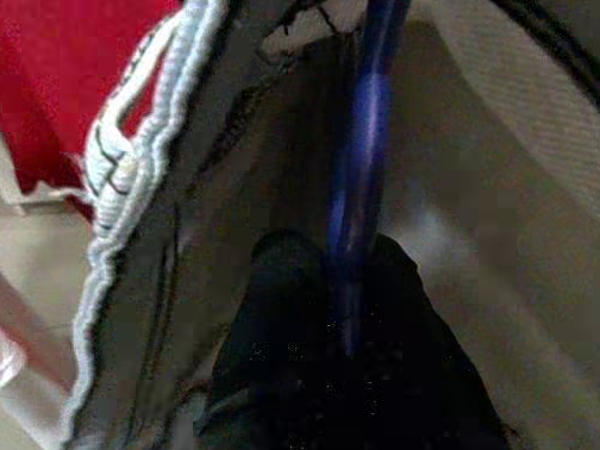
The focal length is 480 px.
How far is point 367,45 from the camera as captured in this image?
0.209 feet

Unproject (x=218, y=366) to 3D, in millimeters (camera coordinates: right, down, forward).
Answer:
(-11, 20, 67)

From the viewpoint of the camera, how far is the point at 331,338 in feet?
0.216

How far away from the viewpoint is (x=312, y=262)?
0.078 metres

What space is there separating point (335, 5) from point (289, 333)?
48mm

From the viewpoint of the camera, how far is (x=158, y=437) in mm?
105

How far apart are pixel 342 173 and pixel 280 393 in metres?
0.034

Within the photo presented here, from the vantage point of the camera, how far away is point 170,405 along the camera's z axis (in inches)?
3.97

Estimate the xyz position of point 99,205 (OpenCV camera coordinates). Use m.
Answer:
(-0.028, -0.003, 0.066)

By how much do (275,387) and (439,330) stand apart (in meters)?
0.026

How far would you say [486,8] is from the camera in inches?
2.92

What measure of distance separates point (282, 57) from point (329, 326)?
0.042 m

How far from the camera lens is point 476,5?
0.074 metres

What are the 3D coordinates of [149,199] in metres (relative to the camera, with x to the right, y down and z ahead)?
(-0.020, -0.003, 0.063)

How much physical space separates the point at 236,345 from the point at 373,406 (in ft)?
0.066

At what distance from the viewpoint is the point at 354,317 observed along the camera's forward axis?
68mm

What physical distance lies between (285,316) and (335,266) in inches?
0.43

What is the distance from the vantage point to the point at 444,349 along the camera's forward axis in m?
0.068
